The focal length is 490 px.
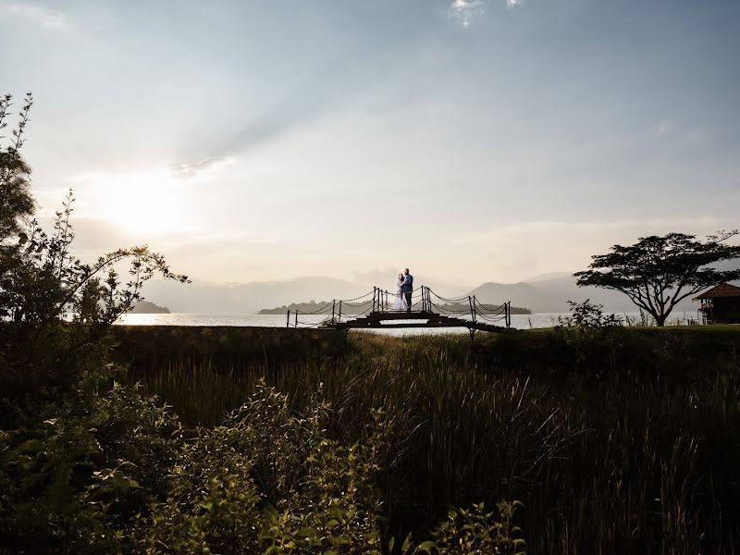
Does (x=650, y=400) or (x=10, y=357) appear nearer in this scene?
(x=10, y=357)

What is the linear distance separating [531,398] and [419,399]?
169 centimetres

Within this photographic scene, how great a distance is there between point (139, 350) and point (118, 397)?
671 centimetres

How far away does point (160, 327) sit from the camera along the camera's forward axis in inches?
417

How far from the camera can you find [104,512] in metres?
2.49

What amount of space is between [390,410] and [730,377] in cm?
717

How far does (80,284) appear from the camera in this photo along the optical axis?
4687 mm

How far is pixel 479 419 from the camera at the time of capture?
5322 millimetres

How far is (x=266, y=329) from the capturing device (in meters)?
11.4

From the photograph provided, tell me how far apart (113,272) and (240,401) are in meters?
2.42

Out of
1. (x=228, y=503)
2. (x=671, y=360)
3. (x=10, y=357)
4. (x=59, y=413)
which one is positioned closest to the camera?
(x=228, y=503)

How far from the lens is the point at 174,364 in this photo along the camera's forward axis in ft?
31.0

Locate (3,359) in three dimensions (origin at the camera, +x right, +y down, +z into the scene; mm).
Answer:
(-3007, 672, 4004)

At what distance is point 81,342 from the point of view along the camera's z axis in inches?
180

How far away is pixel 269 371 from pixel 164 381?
197cm

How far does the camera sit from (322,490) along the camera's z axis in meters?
3.06

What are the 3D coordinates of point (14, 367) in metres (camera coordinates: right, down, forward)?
(-3.08, 0.78, 4.23)

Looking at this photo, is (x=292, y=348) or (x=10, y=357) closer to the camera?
(x=10, y=357)

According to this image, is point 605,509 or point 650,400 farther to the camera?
point 650,400

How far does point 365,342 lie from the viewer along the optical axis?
1590cm

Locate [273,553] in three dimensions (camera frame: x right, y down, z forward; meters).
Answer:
(-0.48, 1.36, 2.42)

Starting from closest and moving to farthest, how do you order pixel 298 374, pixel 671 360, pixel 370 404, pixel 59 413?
1. pixel 59 413
2. pixel 370 404
3. pixel 298 374
4. pixel 671 360

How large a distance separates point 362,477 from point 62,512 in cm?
153
